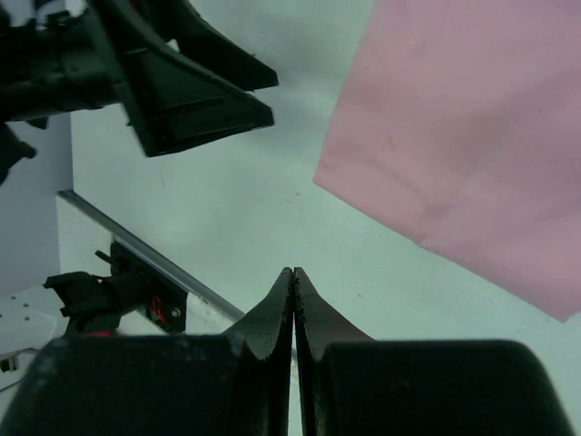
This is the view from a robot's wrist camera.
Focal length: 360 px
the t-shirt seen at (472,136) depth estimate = 250 mm
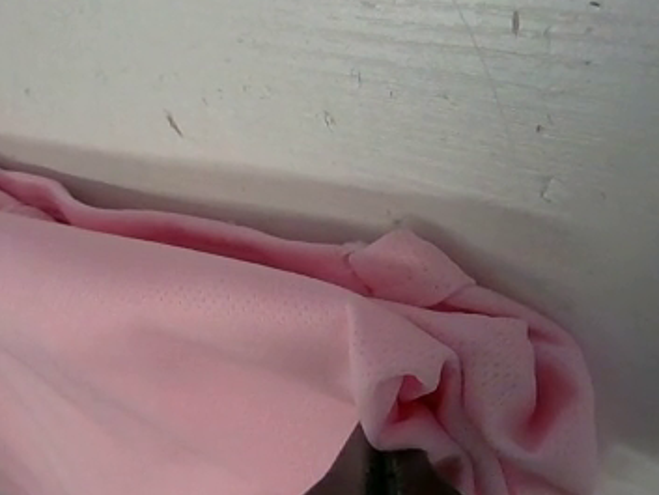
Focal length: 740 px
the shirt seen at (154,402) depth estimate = 181 mm
